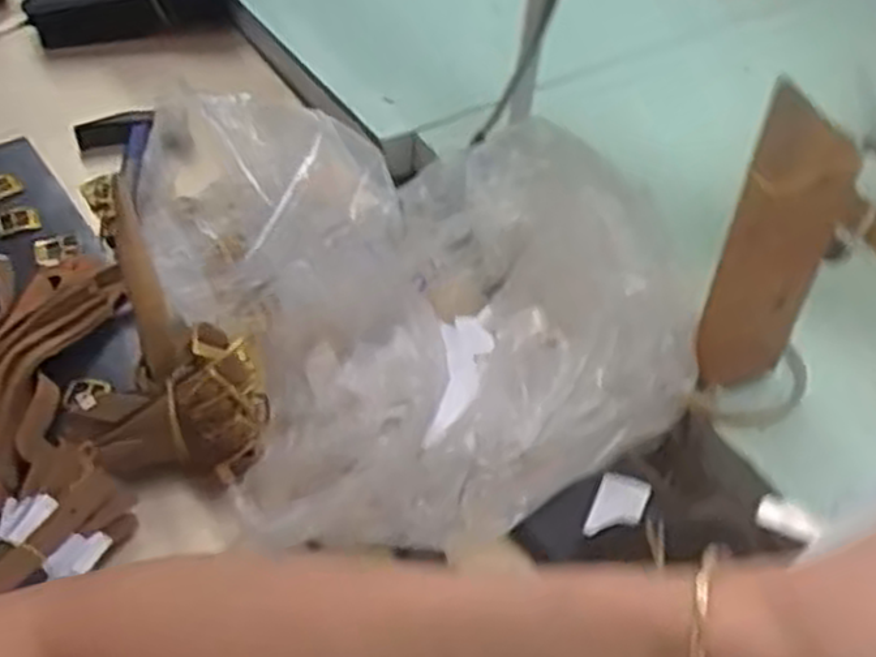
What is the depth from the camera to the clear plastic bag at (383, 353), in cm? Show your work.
Opposite edges: (170, 309), (694, 309)
Physical size parallel to the image plane ≈ 33.0 cm
Apparent size = 694 − 170 = 524 px
Focal length ≈ 1030 px
Depth = focal length × physical size / apparent size = 1030 × 33.0 / 524 = 64.9 cm
